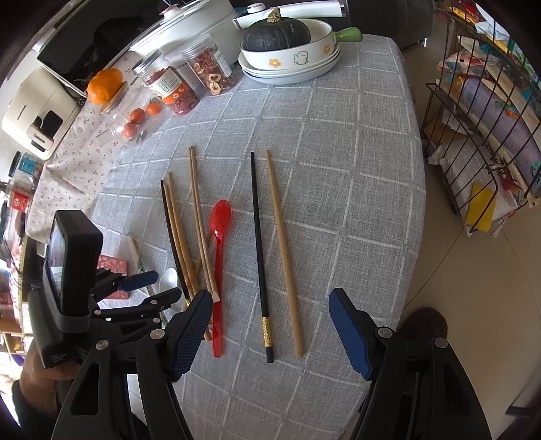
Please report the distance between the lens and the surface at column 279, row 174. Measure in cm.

~23.7cm

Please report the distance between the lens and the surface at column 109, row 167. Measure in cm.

~50.7cm

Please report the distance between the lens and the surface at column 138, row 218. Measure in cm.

~29.7cm

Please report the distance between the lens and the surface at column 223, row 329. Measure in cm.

~21.8cm

